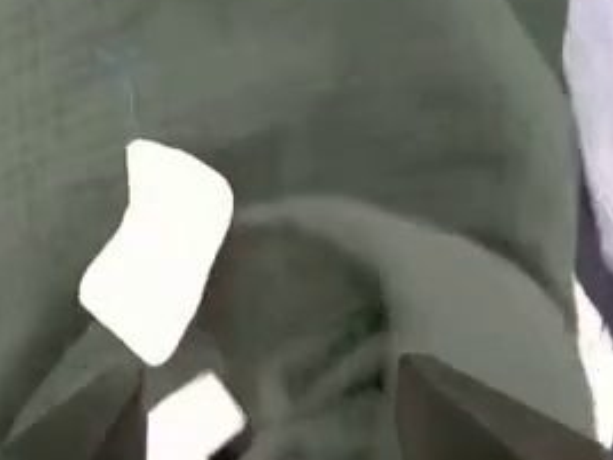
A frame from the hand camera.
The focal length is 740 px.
Question: Depth reading at the point at x=433, y=390? Answer in a sentence.
Answer: The point at x=433, y=390 sits about 0.093 meters away.

Question: Which one's further back, the point at x=190, y=435 or the point at x=586, y=239? Tell me briefly.
Answer: the point at x=586, y=239

Question: What's the depth to the point at x=268, y=225? Tell me briefly.
Answer: Roughly 0.183 meters from the viewpoint.

Question: Is the point at x=197, y=451 nearer to the point the photo was taken from than the point at x=593, y=46? True or false?
Answer: True

Question: Let me know the depth of the point at x=202, y=362. Tell me briefly.
Answer: Maybe 0.188 meters.

Question: Estimate, in the real 3D scene, the distance from the point at x=190, y=435 to the point at x=586, y=239. Tell me briefly.
Answer: ~0.173 meters

